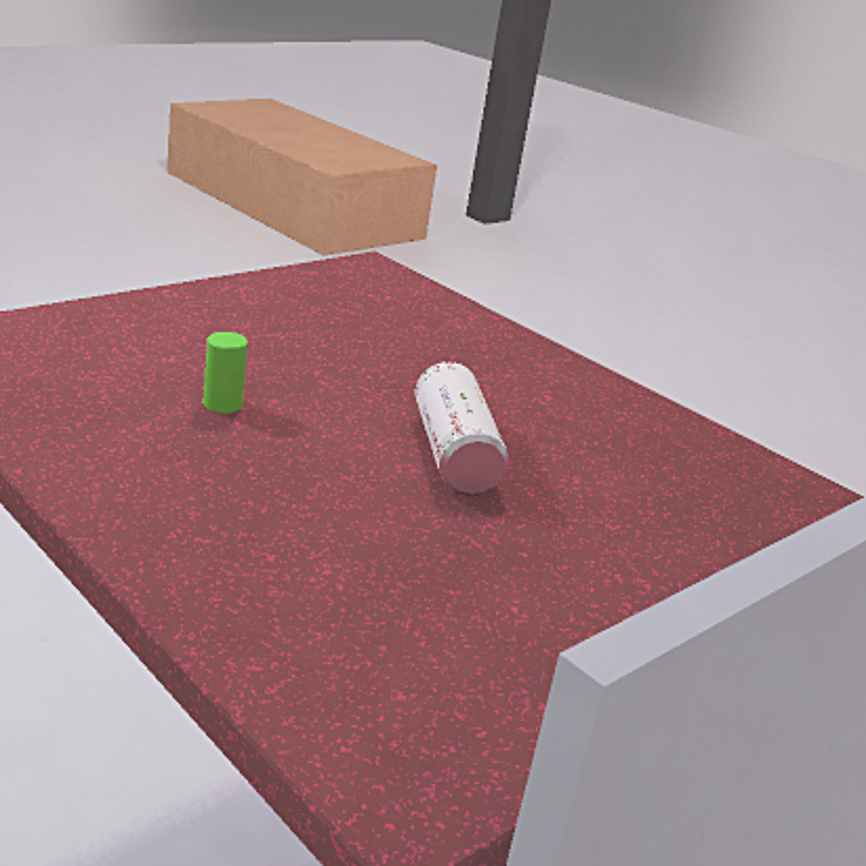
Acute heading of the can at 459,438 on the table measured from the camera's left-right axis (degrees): 81 deg
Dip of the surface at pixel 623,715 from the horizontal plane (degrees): 90 deg
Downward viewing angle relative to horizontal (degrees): 27 deg
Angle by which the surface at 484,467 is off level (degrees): 90 deg
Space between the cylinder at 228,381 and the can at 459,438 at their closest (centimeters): 14.5 centimeters
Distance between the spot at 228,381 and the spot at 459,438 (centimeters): 20.2 centimeters
